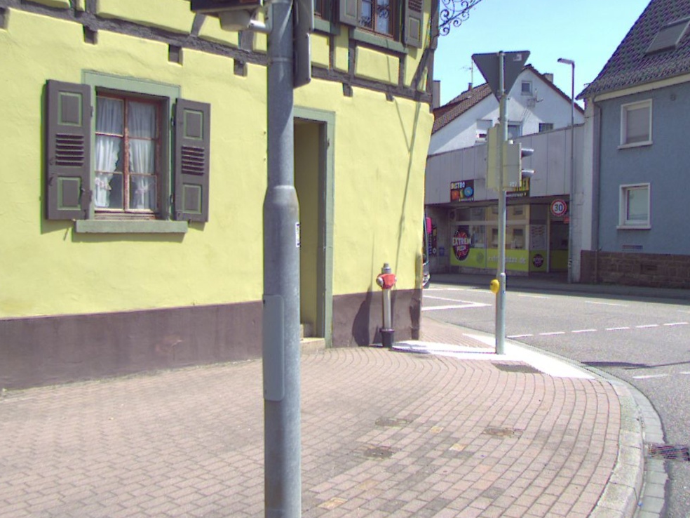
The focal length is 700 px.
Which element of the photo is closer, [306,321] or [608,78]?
[306,321]

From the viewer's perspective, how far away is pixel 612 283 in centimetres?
2467

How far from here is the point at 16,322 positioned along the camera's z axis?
669 cm

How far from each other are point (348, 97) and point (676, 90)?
668 inches

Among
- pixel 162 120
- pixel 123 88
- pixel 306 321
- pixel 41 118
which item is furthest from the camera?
pixel 306 321

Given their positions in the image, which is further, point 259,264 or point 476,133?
point 476,133

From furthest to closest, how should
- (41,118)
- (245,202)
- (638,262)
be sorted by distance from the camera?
(638,262)
(245,202)
(41,118)

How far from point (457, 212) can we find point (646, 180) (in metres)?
14.0

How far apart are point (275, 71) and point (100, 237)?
5.08 meters

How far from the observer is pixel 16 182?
265 inches

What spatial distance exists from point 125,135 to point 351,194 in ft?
11.9

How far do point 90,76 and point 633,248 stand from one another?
21.6m

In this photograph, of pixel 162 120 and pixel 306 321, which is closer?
pixel 162 120

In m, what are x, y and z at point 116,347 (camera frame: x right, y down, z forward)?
(-2.52, 0.93, 7.50)

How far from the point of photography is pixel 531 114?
1563 inches

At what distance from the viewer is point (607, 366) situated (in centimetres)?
948

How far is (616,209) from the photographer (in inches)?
999

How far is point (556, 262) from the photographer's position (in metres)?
32.4

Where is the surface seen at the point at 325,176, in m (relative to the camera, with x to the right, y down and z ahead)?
(-0.29, -1.12, 9.83)

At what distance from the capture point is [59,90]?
22.7 ft

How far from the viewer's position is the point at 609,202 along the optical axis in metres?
25.7

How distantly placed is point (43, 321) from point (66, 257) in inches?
26.6

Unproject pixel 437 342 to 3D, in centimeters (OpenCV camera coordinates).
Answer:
(140, 123, 1077)
